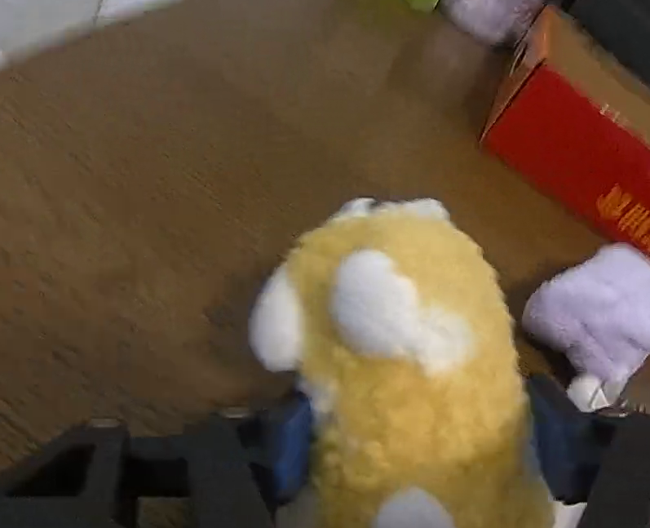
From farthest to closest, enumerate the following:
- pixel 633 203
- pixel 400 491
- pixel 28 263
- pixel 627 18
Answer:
pixel 627 18 → pixel 633 203 → pixel 28 263 → pixel 400 491

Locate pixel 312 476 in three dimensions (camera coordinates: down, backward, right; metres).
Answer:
(0.043, -0.120, -0.003)

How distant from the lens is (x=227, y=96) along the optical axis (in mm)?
285

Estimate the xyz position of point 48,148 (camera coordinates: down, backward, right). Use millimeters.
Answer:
(-41, -208, -105)

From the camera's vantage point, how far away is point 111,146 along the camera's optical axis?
0.740ft

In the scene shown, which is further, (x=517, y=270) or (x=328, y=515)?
(x=517, y=270)

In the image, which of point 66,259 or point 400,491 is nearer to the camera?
point 400,491

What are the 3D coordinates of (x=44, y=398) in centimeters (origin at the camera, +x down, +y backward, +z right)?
(3.6, -15.0, -7.7)

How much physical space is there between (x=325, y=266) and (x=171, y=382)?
7.1 centimetres

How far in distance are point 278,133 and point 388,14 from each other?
0.259m

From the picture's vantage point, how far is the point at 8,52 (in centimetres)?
94.5

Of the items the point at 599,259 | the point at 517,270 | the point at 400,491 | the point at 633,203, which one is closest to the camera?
the point at 400,491

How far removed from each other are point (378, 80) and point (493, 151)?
0.088 meters

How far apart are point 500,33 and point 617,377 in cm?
43.5

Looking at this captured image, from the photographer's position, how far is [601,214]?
1.229 ft

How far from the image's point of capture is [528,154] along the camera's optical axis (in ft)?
1.223

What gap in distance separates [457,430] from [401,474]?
1.4 cm

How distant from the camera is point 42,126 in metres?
0.214

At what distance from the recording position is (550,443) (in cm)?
10.8

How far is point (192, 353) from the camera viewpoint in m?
0.183

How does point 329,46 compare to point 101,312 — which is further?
point 329,46

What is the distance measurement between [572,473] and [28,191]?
0.185 m

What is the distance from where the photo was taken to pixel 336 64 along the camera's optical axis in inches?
14.38
